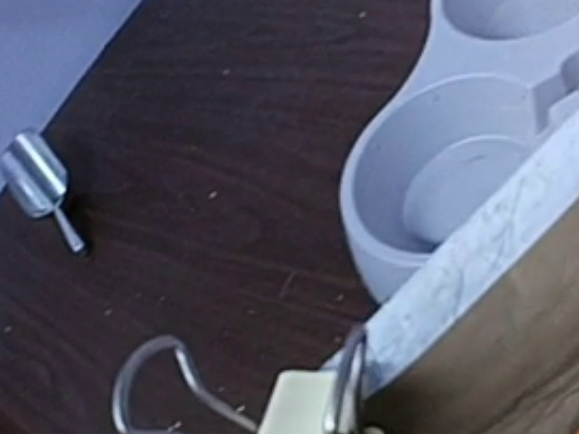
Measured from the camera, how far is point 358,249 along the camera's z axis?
391mm

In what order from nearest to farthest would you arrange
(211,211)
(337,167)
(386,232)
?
(386,232) < (337,167) < (211,211)

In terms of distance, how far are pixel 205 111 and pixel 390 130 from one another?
0.851 feet

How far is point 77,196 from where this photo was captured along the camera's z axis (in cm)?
69.9

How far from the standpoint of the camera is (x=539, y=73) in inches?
15.16

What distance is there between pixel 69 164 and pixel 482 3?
0.461 meters

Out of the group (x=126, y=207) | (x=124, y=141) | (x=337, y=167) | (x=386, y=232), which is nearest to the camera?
(x=386, y=232)

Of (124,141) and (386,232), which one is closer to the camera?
(386,232)

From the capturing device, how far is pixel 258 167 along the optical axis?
0.560 meters

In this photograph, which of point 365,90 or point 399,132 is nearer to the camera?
point 399,132

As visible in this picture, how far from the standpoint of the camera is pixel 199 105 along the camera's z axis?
2.170 ft

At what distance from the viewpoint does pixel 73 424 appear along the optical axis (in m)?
0.515

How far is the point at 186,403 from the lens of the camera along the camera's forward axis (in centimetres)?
46.5

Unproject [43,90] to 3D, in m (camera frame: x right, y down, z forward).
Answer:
(-0.318, -0.166, 0.893)

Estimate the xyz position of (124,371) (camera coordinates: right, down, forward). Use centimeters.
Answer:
(-11.9, 11.0, 50.2)

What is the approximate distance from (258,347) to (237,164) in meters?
0.175

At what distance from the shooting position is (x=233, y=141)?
60.0 cm

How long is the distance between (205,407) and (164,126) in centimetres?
31.2

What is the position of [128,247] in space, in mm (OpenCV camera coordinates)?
(-135, 25, 598)

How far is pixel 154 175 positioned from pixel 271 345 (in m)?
0.247

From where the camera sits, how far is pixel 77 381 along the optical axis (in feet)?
1.772

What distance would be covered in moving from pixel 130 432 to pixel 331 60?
1.091 ft
